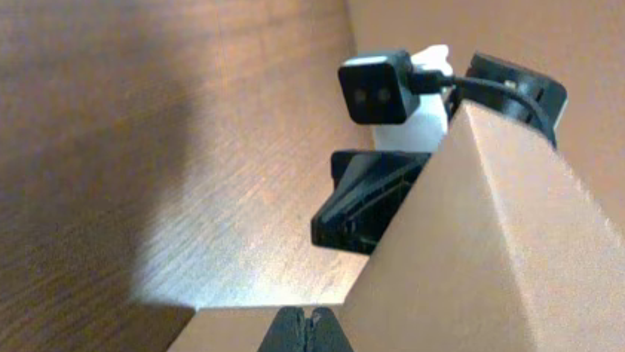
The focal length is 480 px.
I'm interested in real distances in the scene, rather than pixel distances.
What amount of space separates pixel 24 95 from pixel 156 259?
11.8 centimetres

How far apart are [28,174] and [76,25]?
0.274ft

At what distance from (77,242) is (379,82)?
7.33 inches

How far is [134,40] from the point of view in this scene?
0.939ft

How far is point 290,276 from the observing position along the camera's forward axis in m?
0.466

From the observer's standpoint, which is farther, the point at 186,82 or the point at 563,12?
the point at 563,12

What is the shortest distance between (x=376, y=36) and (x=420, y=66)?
22.47 inches

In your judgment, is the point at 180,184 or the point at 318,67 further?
the point at 318,67

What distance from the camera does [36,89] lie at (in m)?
0.217

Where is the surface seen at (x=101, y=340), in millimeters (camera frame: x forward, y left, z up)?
(238, 103, -81)

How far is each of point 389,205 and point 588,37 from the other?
2.106 feet

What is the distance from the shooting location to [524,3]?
2.465ft

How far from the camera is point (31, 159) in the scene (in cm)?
21.1

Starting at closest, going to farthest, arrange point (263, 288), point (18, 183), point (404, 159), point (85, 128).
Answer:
1. point (18, 183)
2. point (85, 128)
3. point (404, 159)
4. point (263, 288)

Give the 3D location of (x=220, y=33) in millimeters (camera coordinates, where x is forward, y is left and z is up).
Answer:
(389, 75, 116)

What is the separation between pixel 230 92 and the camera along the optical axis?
0.395 metres

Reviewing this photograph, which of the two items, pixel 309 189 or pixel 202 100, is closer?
pixel 202 100

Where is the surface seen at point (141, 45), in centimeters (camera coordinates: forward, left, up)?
(29.2, 10.5, 8.0)

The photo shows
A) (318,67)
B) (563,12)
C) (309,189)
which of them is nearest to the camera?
(309,189)

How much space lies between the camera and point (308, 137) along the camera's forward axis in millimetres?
564

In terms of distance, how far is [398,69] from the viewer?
28.2 cm

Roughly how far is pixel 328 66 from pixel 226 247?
0.396 meters

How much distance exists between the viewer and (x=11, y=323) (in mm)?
194
